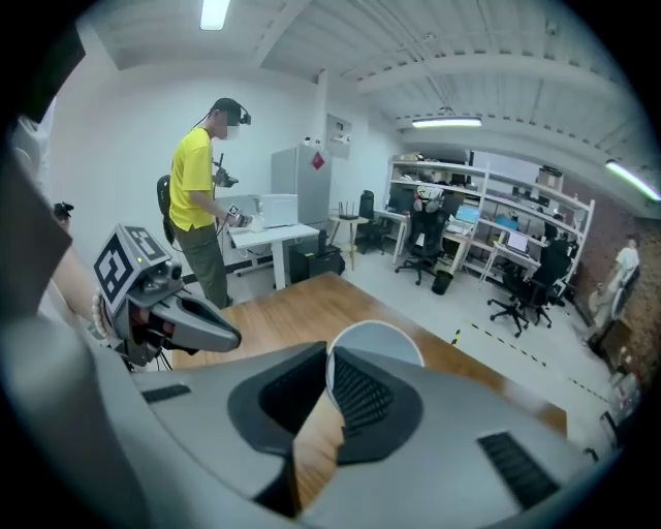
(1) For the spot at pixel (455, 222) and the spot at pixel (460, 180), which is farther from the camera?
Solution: The spot at pixel (460, 180)
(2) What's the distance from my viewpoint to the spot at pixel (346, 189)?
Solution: 235 centimeters
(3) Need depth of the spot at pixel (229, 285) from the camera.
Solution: 165 centimeters
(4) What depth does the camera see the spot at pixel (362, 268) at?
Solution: 226 centimeters
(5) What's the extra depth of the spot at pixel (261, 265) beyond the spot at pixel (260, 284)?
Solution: 27 centimeters
